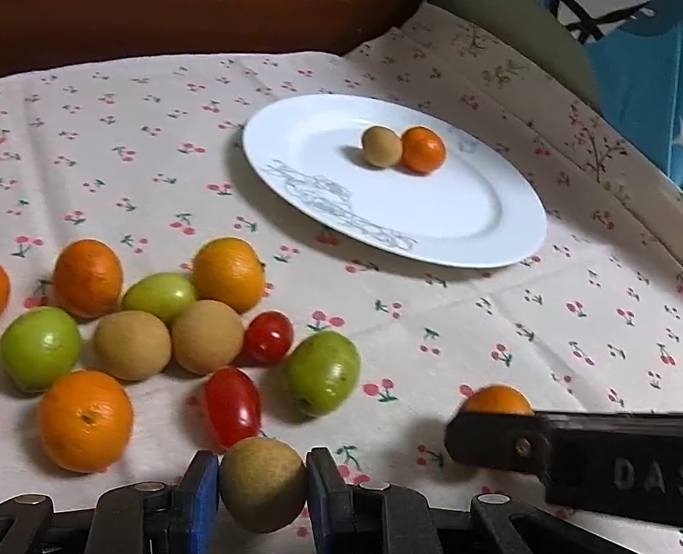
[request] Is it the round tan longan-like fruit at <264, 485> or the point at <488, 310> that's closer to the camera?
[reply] The round tan longan-like fruit at <264, 485>.
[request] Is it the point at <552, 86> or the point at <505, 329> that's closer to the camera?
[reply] The point at <505, 329>.
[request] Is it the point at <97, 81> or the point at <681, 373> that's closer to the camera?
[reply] The point at <681, 373>.
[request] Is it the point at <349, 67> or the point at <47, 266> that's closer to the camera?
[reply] The point at <47, 266>.
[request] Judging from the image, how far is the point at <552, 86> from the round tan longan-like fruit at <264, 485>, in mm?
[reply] 391 mm.
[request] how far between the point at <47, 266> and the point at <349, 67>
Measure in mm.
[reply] 372 mm.
